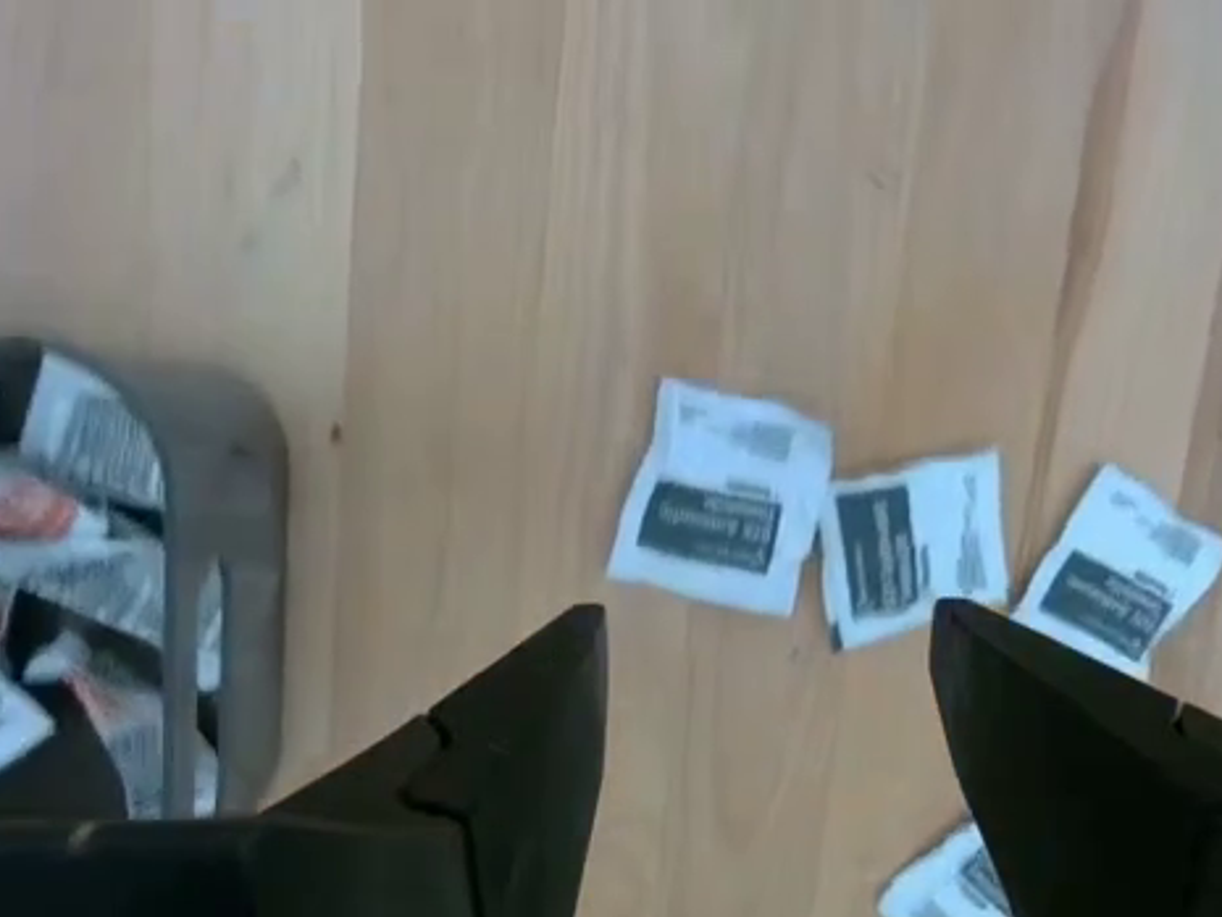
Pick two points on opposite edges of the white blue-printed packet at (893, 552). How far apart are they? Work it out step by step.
Actual span: about 5.2 cm
Endpoints: (824, 569), (1002, 526)
Apparent span = sqrt((1002 - 824)^2 + (569 - 526)^2) = 183 px
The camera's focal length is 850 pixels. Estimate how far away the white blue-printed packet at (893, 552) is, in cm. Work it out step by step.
Distance from the camera = focal length * actual span / apparent span = 850 * 5.2 / 183 = 24.2 cm
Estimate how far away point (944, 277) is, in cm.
22.4
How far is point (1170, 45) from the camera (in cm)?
22.1
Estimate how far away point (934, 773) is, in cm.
24.8
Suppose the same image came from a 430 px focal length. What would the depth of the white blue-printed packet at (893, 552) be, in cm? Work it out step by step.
Distance from the camera = focal length * actual span / apparent span = 430 * 5.2 / 183 = 12.2 cm
